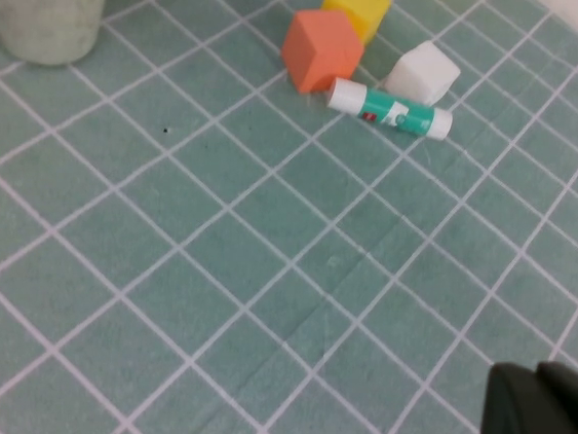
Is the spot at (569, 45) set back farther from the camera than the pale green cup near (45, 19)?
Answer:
yes
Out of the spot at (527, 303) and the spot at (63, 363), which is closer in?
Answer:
the spot at (63, 363)
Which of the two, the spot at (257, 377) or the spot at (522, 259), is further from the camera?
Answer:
the spot at (522, 259)
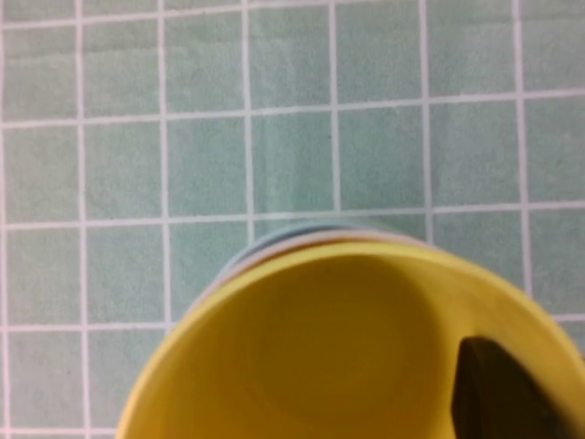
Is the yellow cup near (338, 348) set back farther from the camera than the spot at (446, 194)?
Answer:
no
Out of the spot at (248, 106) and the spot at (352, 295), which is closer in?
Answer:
the spot at (352, 295)
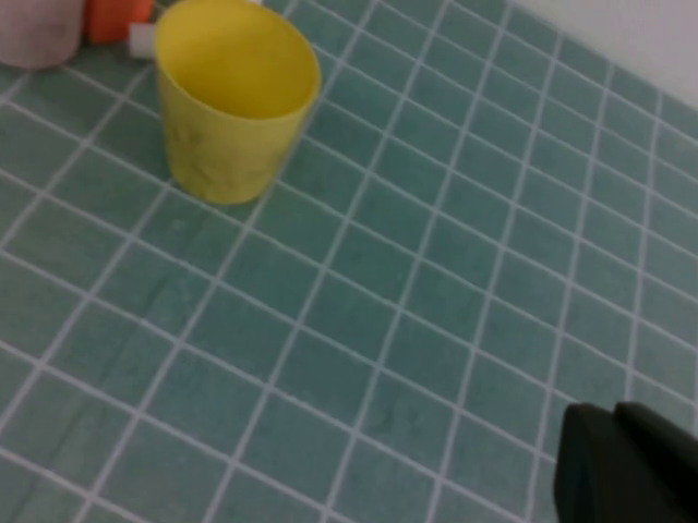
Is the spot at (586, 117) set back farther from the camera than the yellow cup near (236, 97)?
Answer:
yes
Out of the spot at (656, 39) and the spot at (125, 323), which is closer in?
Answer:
the spot at (125, 323)
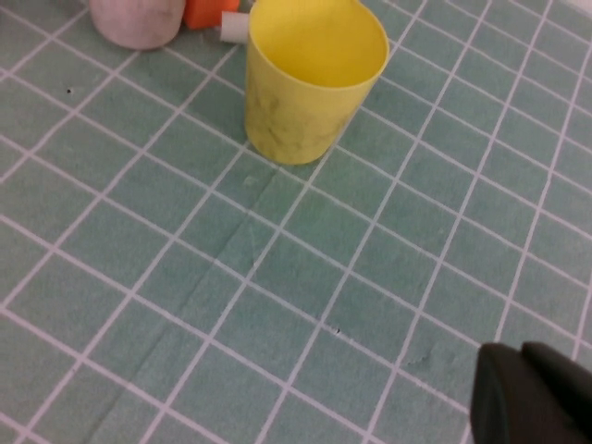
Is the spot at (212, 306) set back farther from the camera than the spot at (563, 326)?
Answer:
no
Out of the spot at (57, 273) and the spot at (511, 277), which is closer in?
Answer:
the spot at (57, 273)
